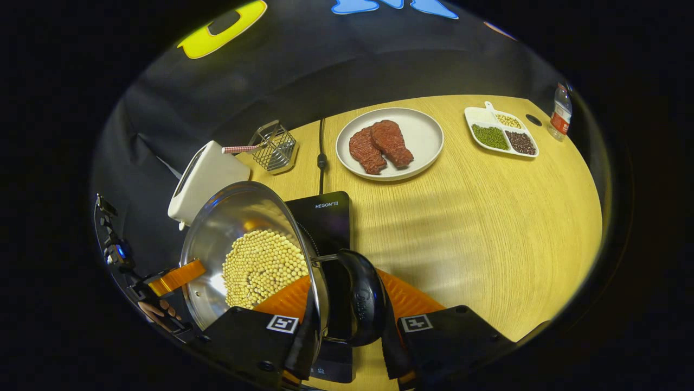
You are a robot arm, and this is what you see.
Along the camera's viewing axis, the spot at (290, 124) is 46.1cm out.
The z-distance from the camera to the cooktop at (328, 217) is 21.5cm.
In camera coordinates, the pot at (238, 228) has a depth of 22.5cm.
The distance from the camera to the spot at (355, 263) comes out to 10.6cm.
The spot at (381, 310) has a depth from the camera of 8.2cm.
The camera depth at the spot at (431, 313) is 6.4cm.
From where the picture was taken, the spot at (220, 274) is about 20.6cm away.
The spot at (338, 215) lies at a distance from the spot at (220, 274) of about 23.4cm.
